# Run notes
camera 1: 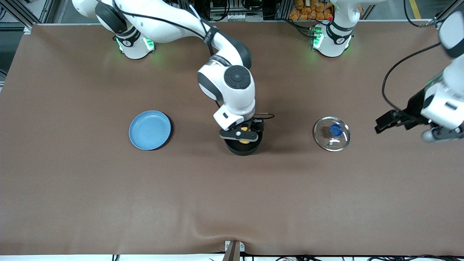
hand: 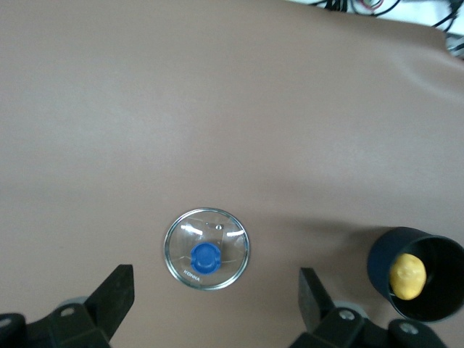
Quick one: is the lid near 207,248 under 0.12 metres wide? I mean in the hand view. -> Nope.
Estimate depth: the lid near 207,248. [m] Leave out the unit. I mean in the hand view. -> 0.53
